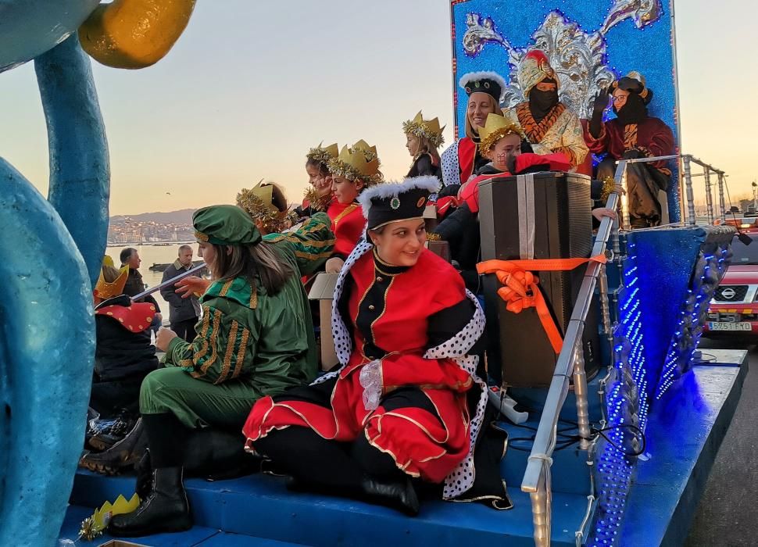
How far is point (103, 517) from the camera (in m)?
3.160
